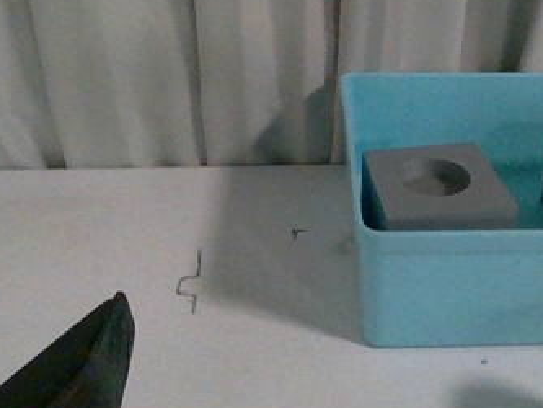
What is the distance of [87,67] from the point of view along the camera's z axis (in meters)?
0.576

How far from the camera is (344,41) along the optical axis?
0.549 m

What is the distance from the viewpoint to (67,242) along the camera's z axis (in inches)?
21.79

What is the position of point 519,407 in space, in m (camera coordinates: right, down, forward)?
(0.153, 0.125, 0.397)

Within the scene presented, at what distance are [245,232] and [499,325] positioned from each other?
22.4 centimetres

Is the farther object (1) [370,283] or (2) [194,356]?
(2) [194,356]

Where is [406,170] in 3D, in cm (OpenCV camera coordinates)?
(10.0, -2.5, 47.2)

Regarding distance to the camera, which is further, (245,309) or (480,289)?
(245,309)

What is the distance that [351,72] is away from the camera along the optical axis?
1.856 feet

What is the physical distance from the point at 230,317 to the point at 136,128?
0.231 meters

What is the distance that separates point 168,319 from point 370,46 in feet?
0.911

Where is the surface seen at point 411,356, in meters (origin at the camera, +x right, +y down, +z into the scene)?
(0.094, 0.102, 0.435)

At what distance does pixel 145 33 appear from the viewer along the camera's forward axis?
55.7cm

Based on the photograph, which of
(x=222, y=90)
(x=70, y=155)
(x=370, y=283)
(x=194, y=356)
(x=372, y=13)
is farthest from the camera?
(x=70, y=155)

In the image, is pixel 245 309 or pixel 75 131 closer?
pixel 245 309

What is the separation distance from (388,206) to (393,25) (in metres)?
0.183

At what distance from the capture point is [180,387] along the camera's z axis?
425mm

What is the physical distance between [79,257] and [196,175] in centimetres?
14.4

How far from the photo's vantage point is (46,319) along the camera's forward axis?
48.2cm

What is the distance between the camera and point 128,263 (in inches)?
20.79

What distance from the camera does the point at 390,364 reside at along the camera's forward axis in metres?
0.431

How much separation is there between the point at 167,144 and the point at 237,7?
16.0cm

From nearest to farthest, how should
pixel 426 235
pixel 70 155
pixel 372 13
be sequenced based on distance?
pixel 426 235 → pixel 372 13 → pixel 70 155
